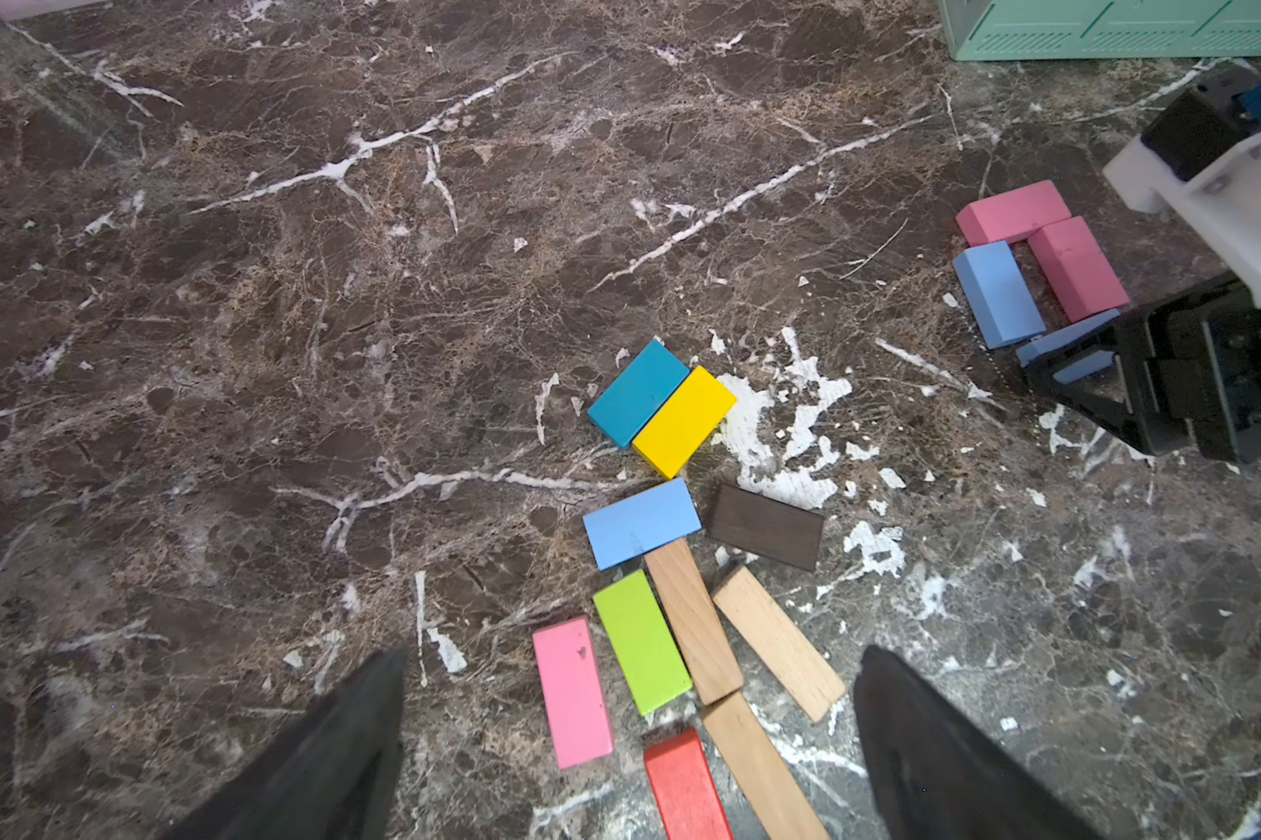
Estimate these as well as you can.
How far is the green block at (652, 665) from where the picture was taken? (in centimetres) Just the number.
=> 25.5
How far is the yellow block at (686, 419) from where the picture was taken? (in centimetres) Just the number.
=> 29.0
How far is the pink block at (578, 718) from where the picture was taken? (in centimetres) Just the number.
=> 24.9
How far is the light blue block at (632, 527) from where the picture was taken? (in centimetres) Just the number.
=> 27.3
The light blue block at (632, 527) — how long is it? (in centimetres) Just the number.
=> 6.0
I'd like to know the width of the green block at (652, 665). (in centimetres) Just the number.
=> 3.0
